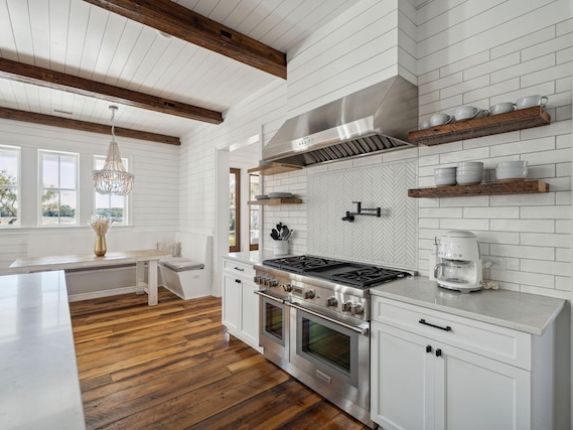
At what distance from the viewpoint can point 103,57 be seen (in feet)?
10.5

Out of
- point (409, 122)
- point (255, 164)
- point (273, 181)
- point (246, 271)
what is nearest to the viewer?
point (409, 122)

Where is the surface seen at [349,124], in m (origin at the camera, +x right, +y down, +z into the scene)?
(0.44, -0.63, 2.17)

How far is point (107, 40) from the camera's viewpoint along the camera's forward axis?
9.55 feet

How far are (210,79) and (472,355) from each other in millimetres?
3643

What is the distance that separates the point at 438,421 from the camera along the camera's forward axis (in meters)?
1.61

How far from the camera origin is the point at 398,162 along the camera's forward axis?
244cm

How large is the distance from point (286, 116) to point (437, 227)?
6.87ft

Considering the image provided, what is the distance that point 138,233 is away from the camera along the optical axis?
19.0ft

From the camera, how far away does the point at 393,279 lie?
85.0 inches

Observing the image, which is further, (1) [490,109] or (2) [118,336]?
(2) [118,336]

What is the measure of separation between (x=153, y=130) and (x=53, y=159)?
1.63 meters

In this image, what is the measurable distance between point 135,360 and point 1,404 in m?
2.51

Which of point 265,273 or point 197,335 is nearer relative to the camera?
point 265,273

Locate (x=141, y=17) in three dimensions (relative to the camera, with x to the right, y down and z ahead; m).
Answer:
(-1.05, -1.43, 2.29)

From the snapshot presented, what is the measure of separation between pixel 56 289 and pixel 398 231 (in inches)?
91.4

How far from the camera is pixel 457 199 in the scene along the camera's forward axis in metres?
2.09

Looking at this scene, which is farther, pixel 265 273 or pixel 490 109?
pixel 265 273

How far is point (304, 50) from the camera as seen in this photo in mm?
2911

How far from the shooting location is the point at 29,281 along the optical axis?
2.09 m

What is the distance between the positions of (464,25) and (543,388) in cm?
219

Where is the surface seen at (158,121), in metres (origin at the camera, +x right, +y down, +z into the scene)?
(-2.14, -1.57, 5.31)

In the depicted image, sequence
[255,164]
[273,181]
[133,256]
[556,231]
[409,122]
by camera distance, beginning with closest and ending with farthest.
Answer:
[556,231], [409,122], [273,181], [133,256], [255,164]
